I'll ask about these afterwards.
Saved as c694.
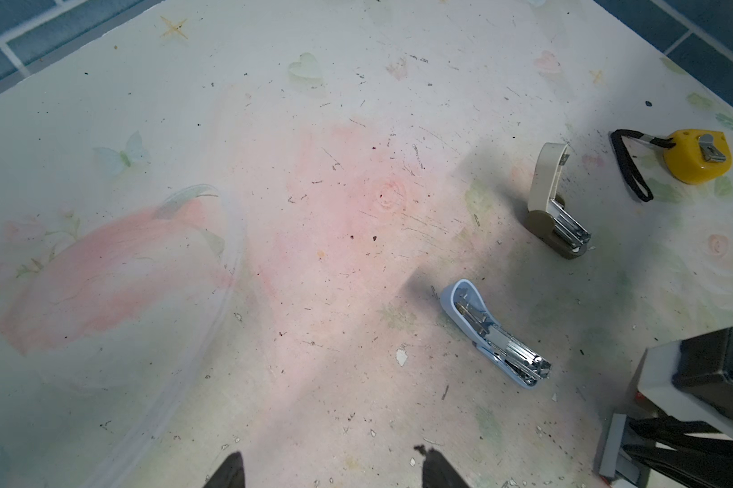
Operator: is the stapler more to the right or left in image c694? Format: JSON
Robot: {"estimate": "right"}
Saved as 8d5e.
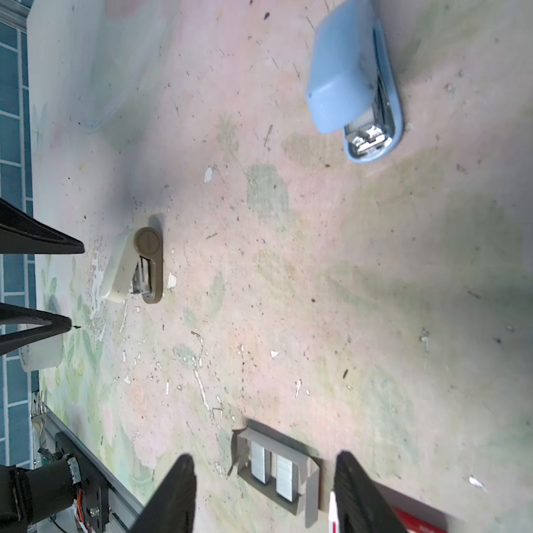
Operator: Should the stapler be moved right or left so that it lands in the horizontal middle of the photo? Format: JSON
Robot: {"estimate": "right"}
